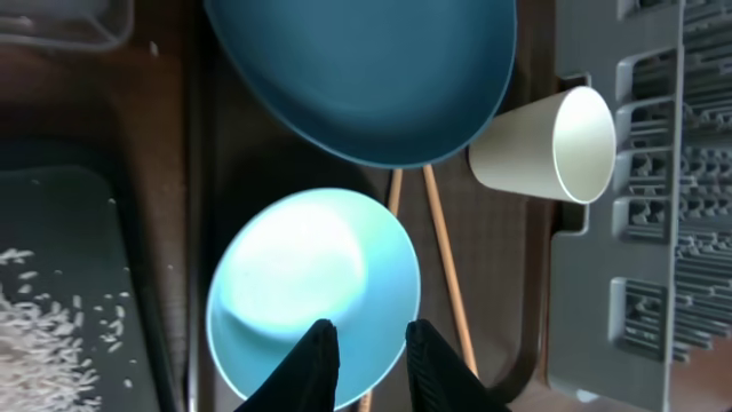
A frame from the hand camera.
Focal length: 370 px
Should the camera pan left to bring the white cup located at x=542, y=152 to the centre of the shot?
=> no
Was the camera aimed too far left to have the white cup located at x=542, y=152 centred?
=> yes
